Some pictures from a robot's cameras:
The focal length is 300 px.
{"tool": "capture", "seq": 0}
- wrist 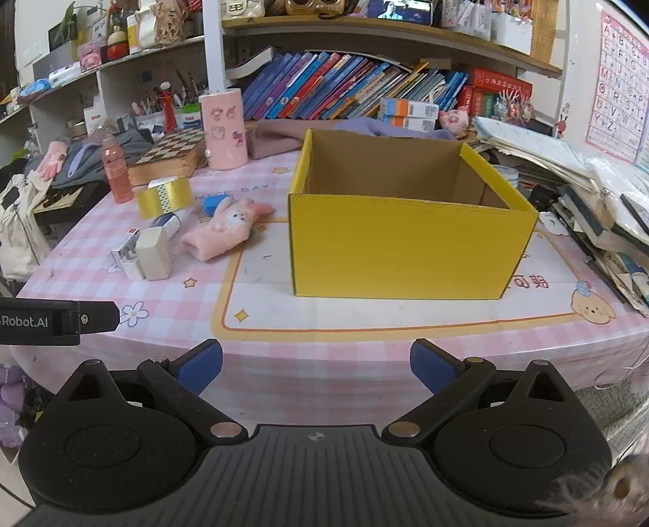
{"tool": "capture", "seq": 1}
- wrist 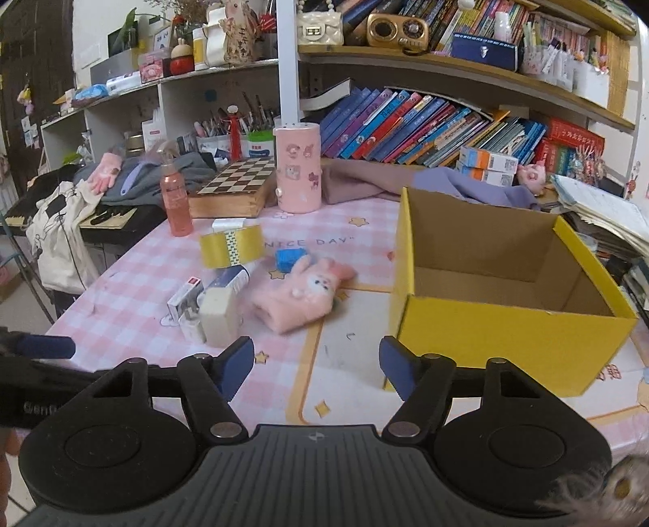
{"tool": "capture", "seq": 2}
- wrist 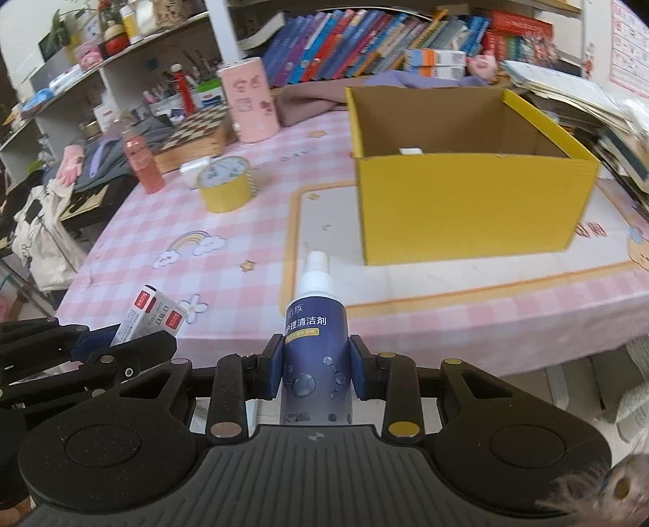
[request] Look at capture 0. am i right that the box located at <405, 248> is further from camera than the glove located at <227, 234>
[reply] no
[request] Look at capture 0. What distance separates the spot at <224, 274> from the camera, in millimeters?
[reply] 346 mm
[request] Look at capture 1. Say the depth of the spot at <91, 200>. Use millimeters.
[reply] 622 mm
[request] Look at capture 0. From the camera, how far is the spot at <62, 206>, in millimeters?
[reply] 506 mm
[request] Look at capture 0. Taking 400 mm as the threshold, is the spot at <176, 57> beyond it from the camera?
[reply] yes
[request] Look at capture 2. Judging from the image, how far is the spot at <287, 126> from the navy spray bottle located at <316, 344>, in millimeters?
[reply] 568 mm
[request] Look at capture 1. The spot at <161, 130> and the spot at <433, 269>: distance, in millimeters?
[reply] 897 mm
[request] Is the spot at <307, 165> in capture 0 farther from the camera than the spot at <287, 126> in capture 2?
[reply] no
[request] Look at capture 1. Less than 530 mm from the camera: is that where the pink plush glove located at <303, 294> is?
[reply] yes
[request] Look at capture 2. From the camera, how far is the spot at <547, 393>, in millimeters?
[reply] 766 mm
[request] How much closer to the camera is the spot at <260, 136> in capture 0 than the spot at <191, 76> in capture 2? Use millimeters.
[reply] 107 mm
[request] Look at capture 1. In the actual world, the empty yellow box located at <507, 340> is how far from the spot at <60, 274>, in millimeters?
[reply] 936 mm
